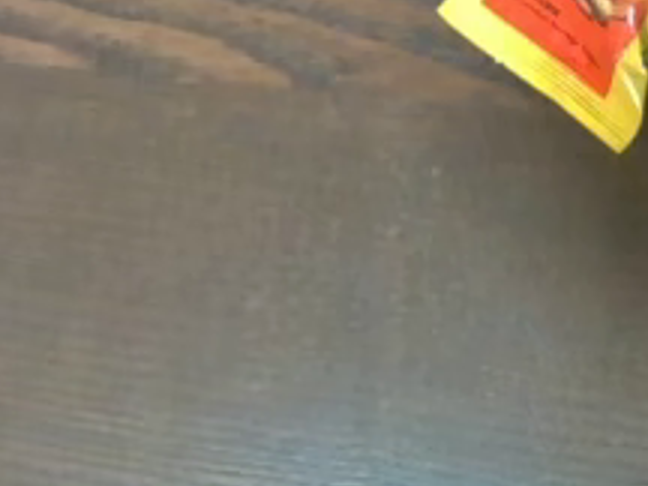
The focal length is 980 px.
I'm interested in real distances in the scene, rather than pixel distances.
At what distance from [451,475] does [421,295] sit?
0.166ft

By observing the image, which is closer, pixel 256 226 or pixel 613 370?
pixel 613 370

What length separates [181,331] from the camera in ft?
0.95

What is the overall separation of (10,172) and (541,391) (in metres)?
0.17

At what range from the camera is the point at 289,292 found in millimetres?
283

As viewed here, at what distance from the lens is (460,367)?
0.27 m

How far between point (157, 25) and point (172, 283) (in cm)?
7.6

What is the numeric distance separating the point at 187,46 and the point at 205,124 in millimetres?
24

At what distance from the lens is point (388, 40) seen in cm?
28.7

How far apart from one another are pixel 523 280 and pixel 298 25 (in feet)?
0.33

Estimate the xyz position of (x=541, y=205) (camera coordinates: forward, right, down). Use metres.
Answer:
(0.268, 0.061, -0.011)

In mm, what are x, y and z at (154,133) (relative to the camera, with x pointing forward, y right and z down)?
(301, -47, -31)

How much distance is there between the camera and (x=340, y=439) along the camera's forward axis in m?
0.27

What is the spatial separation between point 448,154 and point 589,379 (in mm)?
75

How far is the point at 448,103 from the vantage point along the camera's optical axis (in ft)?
0.92

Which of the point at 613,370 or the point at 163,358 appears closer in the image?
the point at 613,370

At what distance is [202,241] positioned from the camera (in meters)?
0.29

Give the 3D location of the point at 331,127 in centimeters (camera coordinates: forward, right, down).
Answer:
(28.8, 0.4, -3.3)

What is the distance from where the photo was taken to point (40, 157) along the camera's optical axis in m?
0.31

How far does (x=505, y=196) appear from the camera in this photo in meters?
0.27
